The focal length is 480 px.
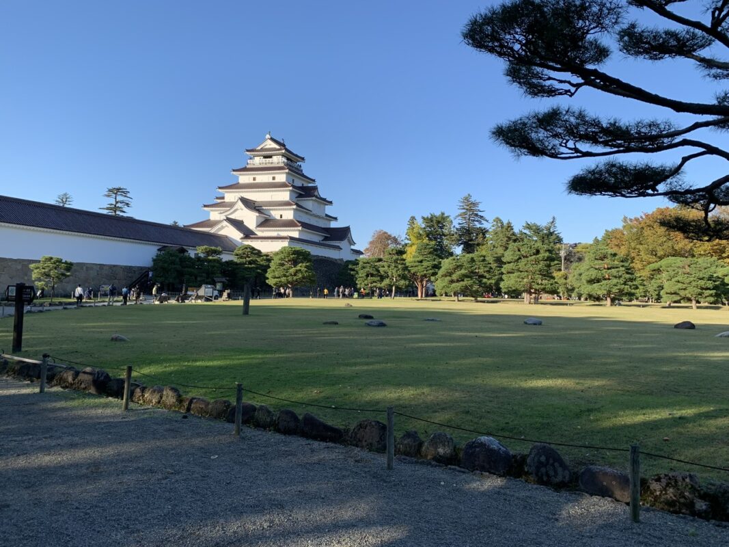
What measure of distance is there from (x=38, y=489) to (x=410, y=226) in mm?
60451

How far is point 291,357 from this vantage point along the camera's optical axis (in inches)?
348

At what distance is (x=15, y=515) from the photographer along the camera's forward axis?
10.1ft

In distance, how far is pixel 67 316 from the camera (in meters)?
17.3

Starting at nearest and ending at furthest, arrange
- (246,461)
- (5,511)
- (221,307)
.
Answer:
(5,511), (246,461), (221,307)

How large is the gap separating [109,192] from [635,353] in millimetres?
70122

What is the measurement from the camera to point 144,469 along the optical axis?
3.89m

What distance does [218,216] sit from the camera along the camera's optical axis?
2238 inches

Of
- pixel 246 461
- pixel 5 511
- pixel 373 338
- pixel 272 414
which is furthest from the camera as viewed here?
pixel 373 338

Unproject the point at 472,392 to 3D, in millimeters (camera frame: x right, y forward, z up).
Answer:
(1436, 6320, -1586)

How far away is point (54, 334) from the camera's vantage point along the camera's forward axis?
1175 cm

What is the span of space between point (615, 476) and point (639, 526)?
0.39m

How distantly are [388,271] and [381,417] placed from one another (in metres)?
44.6

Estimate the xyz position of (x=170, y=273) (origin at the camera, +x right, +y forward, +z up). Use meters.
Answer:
(-14.74, 36.09, -0.03)

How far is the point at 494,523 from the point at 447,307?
30.6 m

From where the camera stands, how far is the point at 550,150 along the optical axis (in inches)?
240

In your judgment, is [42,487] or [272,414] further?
[272,414]

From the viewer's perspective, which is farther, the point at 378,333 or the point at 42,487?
the point at 378,333

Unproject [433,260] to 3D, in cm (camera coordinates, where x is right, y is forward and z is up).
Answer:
(728, 5016, 141)

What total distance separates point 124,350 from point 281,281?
109 feet

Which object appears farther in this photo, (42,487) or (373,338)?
(373,338)

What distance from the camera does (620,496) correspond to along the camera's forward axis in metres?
3.34

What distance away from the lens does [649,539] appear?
286 centimetres
